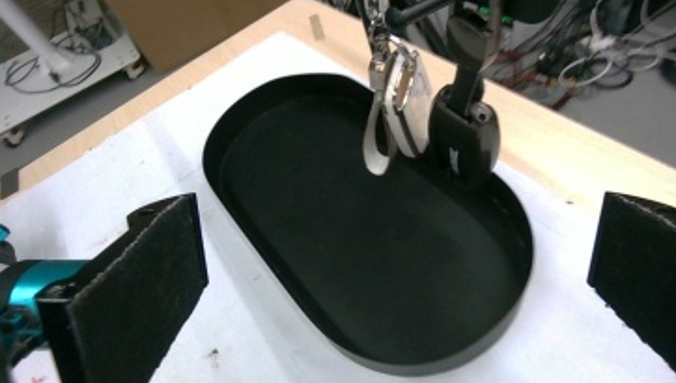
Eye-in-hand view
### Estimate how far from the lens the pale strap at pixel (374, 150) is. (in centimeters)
The pale strap at pixel (374, 150) sits about 25.5 centimeters away.

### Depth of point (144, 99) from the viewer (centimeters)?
Maybe 52.1 centimeters.

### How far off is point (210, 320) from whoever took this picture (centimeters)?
Around 28.9 centimeters.

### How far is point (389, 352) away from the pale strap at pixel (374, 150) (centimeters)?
It comes to 12.3 centimeters.

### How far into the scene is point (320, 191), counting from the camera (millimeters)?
Close to 332 millimeters.

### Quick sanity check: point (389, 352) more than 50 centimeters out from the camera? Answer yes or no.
No

